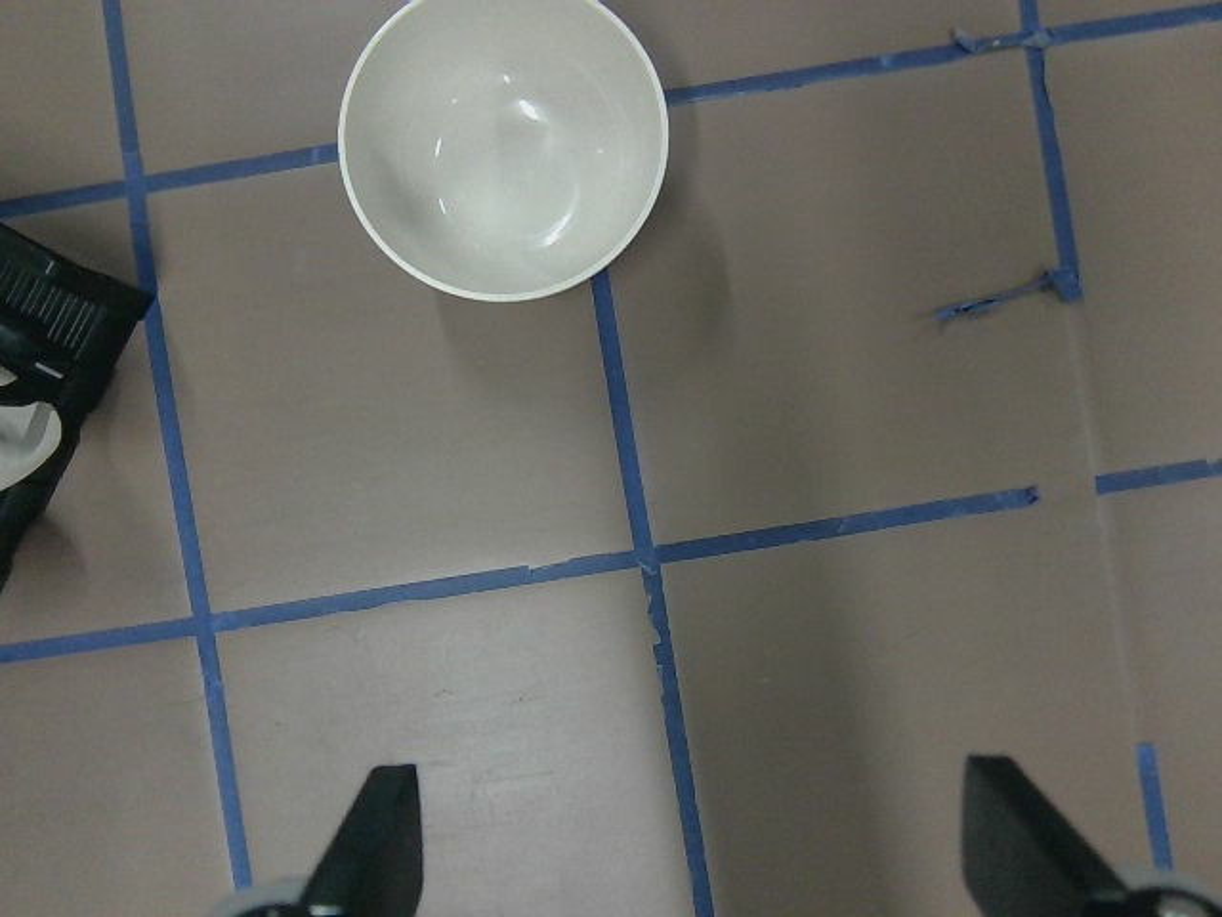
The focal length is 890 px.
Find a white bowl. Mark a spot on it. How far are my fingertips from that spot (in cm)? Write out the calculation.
Where the fingertips would meet: pixel (684, 779), depth ≈ 16.0 cm
White bowl: pixel (505, 144), depth ≈ 45.9 cm
Forward = object depth − fingertip depth = 45.9 − 16.0 = 29.9 cm
Right of the fingertips ≈ -7.0 cm
Down from the fingertips ≈ -22.2 cm
Distance = √(forward² + right² + down²) = √(29.9² + (-7.0)² + (-22.2)²) = 37.9 cm
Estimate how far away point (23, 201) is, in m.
0.47
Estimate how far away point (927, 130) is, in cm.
45.6
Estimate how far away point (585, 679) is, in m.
0.48
